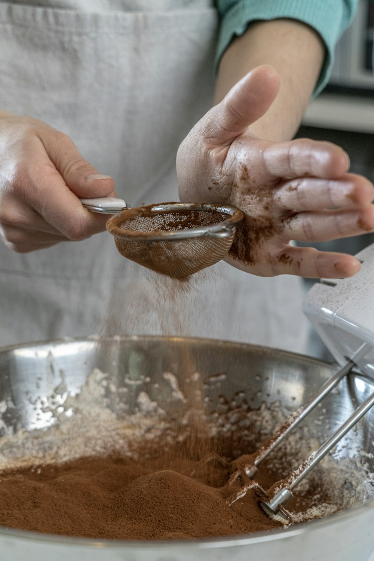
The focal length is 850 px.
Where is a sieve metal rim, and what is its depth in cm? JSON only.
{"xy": [178, 234], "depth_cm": 47.7}
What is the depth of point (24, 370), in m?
0.585
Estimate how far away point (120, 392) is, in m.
0.603
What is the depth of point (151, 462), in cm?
56.9
